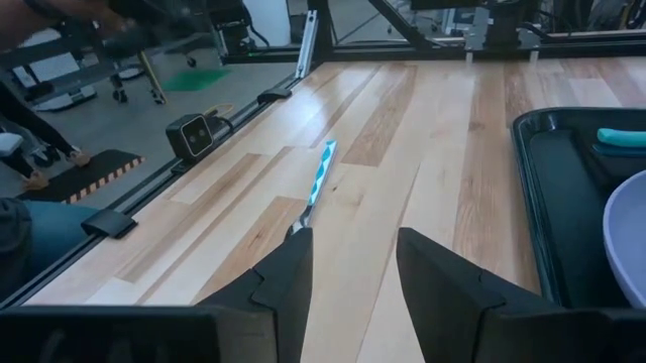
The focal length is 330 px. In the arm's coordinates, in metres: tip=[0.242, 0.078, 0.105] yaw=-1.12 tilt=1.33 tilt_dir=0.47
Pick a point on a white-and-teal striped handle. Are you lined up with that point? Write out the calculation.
White-and-teal striped handle: at (330, 145)
Spot straight below the gripper: below the picture
Offset right in the picture ~ -0.012 m
Offset up in the picture ~ 0.278 m
Picture right, in the arm's axes = (cos(yaw), sin(yaw)) = (cos(-1.12), sin(-1.12)) = (0.436, -0.900)
Picture up, in the arm's axes = (-sin(yaw), cos(yaw)) = (0.900, 0.436)
Move = offset right * picture right + offset up * picture up = -0.012 * (0.436, -0.900) + 0.278 * (0.900, 0.436) = (0.245, 0.132) m
Target = tip + move = (0.242, 0.078) + (0.245, 0.132) = (0.487, 0.210) m
Distance to move = sqrt(0.245**2 + 0.132**2) = 0.278 m
Lined up (within 0.02 m)? 0.278 >= 0.02, so no
